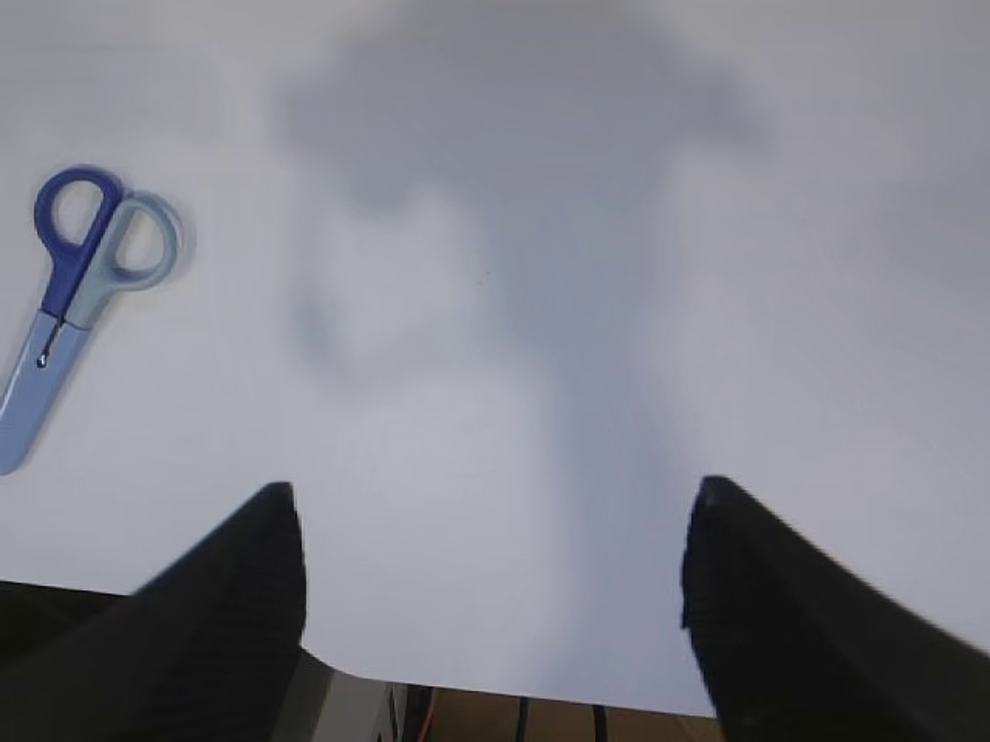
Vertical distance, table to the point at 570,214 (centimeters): 0.0
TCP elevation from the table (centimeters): 18.0
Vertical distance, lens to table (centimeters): 29.5
